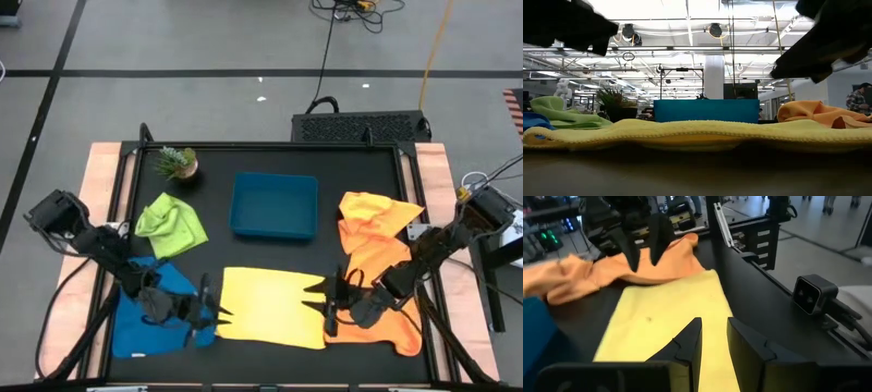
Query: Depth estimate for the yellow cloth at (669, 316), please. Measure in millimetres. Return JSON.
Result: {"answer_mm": 306}
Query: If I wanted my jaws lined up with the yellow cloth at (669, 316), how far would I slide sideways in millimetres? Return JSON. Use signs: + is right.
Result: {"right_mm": -61}
